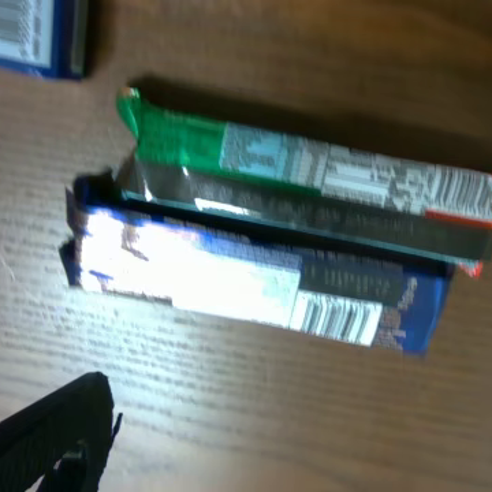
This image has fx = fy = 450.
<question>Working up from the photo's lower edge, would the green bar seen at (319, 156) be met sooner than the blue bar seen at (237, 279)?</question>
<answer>No.</answer>
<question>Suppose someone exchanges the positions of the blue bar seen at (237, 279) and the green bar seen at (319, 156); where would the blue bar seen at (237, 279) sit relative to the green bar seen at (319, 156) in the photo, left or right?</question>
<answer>Right.</answer>
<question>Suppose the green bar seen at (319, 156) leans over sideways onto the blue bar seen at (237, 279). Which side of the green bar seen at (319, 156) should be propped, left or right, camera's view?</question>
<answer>Left.</answer>
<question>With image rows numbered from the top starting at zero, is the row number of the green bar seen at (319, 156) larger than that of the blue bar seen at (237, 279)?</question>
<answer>No.</answer>
